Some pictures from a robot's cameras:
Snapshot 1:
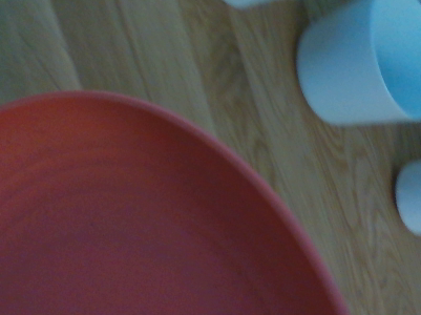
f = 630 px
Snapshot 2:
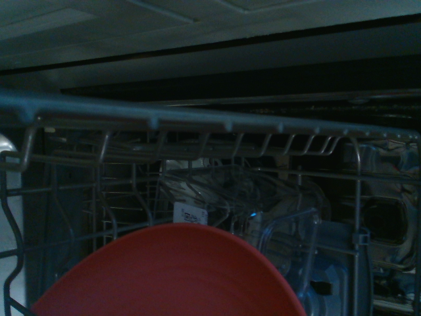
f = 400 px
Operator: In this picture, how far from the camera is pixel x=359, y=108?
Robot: Pixel x=359, y=108 sits about 35.9 centimetres away.
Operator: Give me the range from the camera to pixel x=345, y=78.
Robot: Roughly 33.7 centimetres.
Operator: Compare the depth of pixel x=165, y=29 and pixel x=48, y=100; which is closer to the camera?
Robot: Pixel x=48, y=100 is closer to the camera.
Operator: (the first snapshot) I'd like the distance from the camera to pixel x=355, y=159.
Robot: The camera is 57.7 centimetres from pixel x=355, y=159.
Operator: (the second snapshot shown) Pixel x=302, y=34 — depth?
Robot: Roughly 33.9 centimetres from the viewpoint.
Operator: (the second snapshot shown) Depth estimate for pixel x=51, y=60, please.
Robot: Roughly 51.0 centimetres from the viewpoint.
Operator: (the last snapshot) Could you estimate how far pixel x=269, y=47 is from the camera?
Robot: Somewhere near 36.8 centimetres.
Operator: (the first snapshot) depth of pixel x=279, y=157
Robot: Close to 50.1 centimetres.
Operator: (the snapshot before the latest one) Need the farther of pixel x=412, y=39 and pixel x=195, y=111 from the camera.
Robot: Pixel x=412, y=39 is the farther one.
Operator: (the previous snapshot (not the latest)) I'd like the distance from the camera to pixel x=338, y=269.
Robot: It's about 54.3 centimetres away.
